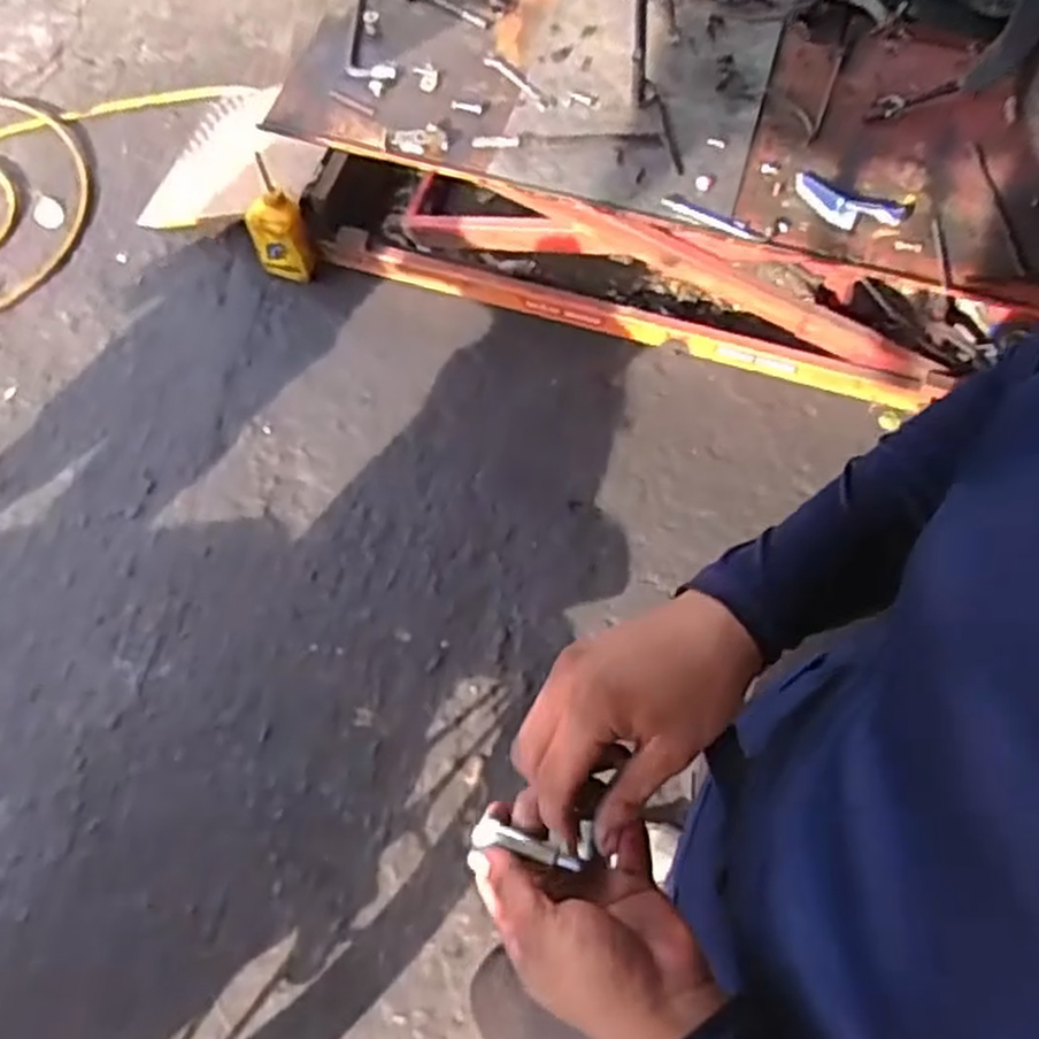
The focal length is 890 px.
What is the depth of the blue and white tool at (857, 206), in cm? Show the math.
Edge pixels: (794, 176), (911, 212)
Physical size across the line of sight: about 19.9 cm
Size in the image = sqrt((911 - 794)^2 + (212 - 176)^2) = 122 px
Depth = focal length * physical size / size in the image = 890 * 19.9 / 122 = 145.2 cm
